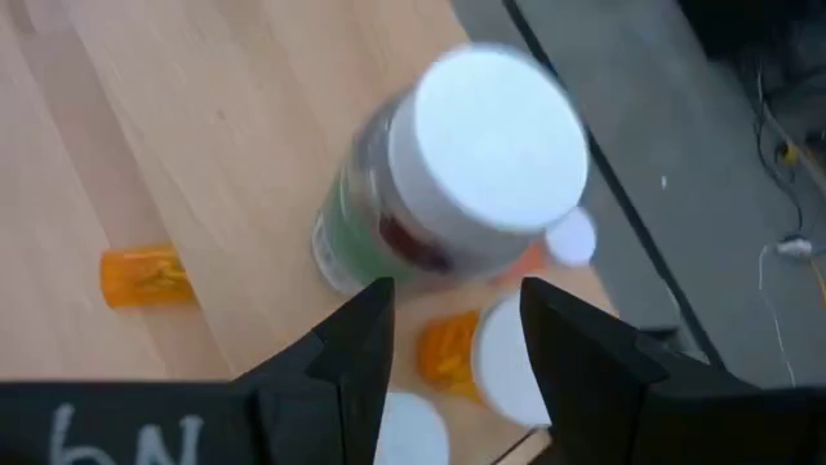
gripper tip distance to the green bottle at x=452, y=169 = 3.7 centimetres
